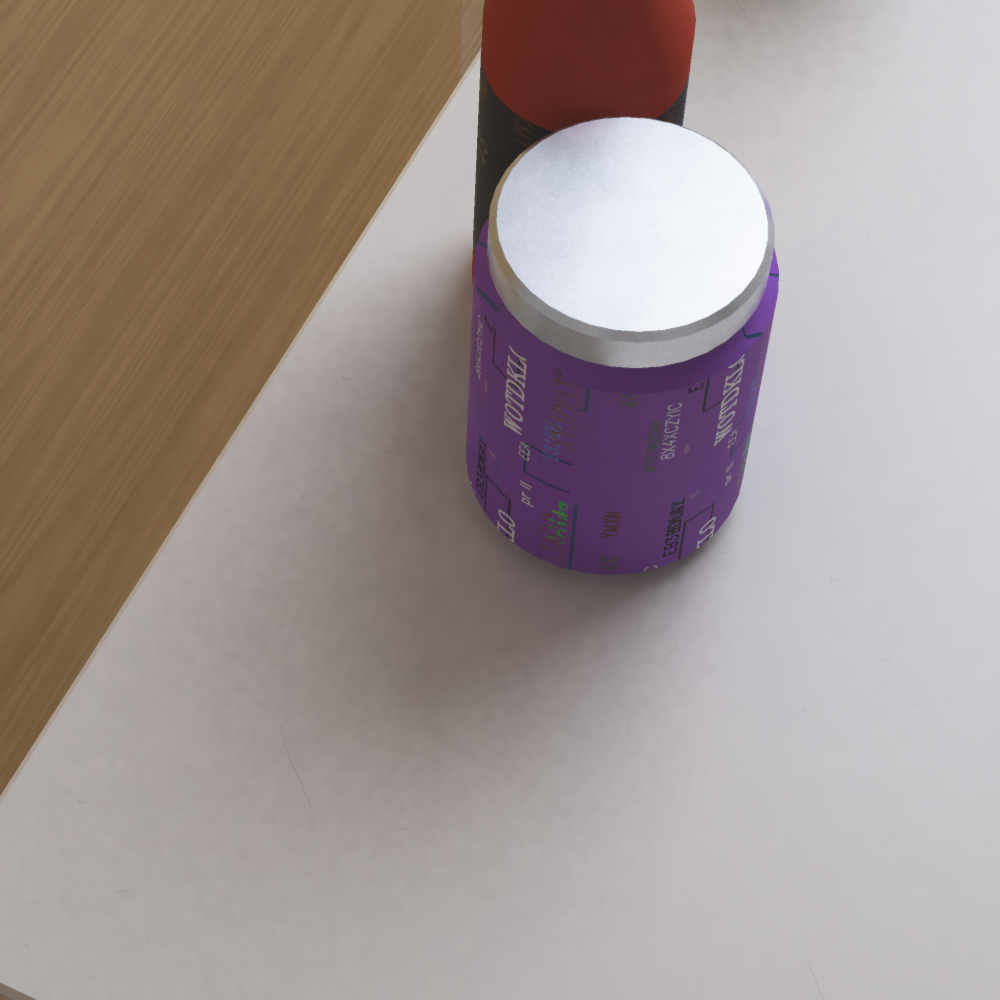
> Of pixel 380,279 and the jar at 618,343, is the latter farther from the camera? Return a boolean.
False
> Quick one: depth of pixel 542,876? No need to be exact. Tell me briefly.
Estimated at 77 centimeters.
> Give an estimate of the distance between pixel 542,876 and pixel 597,34. No need to be exact. Tell me briefly.
Roughly 22 centimeters.
> Let me know the depth of pixel 597,34. No need to be exact. Tell me briefly.
Looks like 76 centimeters.
> Next, the distance between pixel 380,279 and pixel 681,741. No need to be exact. Tell me briefly.
Around 18 centimeters.
> Distance of pixel 698,201 from camera < 40 centimeters? Return a boolean.
False
> Report the point-to-point distance between pixel 698,201 and the jar at 618,343. No need to be exact. Tell me briefly.
I'd say 5 centimeters.
